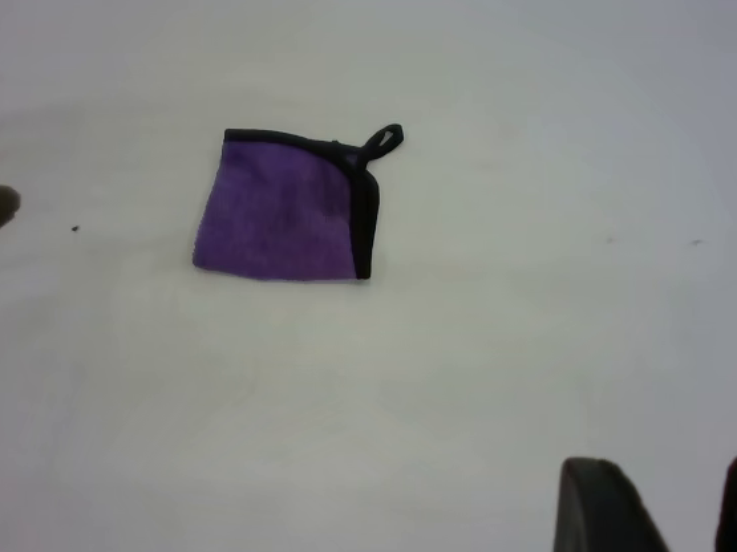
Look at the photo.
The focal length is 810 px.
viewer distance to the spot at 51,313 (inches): 20.5
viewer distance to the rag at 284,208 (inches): 21.8
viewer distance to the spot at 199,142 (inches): 23.6
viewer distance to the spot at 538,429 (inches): 19.2
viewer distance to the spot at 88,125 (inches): 23.9
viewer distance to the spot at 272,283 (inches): 21.1
